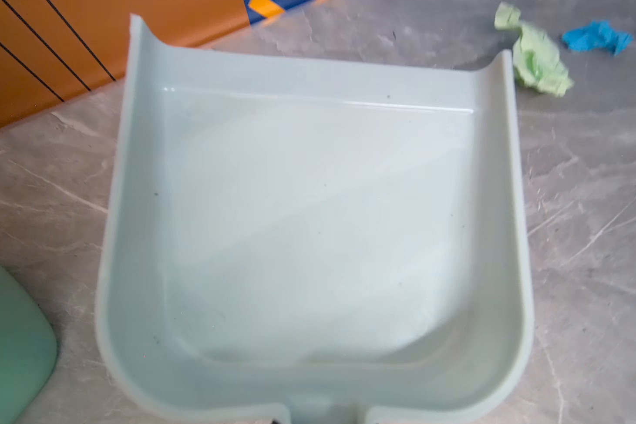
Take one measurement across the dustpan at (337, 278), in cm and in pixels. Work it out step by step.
Real size: about 12.7 cm
Opposite edges: (102, 257), (531, 297)
Size in pixels = sqrt((531 - 102)^2 + (297 - 257)^2) = 431 px
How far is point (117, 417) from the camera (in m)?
0.27
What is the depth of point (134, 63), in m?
0.10
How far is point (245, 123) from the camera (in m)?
0.12
